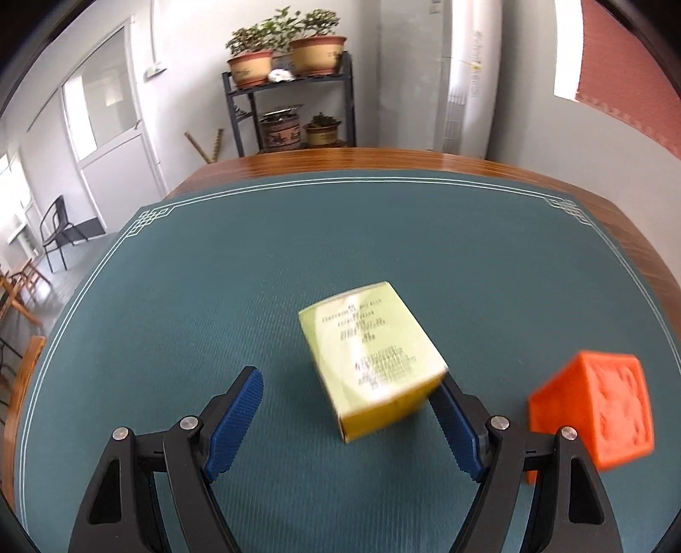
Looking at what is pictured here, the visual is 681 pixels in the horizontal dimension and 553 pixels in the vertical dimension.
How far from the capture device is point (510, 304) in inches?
6.01

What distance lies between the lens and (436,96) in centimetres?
72.2

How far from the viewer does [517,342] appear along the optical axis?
5.23 inches

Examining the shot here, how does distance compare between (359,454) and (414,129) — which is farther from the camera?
(414,129)

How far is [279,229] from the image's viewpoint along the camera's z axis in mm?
220

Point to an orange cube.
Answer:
[596,408]

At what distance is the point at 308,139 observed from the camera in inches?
43.90

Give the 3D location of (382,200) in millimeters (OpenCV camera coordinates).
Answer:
(38, -100, 249)

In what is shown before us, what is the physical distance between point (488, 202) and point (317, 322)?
0.259 metres

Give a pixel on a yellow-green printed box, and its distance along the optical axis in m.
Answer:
(375, 362), 0.084 m

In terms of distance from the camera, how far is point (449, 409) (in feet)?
0.270

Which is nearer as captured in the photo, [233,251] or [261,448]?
[261,448]

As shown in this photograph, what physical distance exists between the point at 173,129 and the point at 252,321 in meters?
1.950

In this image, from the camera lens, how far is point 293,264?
0.613 feet

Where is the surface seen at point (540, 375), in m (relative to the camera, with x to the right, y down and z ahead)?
(0.114, 0.045, 0.116)

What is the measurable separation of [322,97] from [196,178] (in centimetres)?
113.6

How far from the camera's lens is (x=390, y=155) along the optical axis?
1.156 feet

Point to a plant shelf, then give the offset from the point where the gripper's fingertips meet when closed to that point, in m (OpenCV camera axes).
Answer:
(304, 80), offset (-0.176, -0.987, 0.704)

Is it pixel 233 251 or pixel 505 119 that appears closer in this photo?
pixel 233 251

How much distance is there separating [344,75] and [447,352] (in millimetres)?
1197
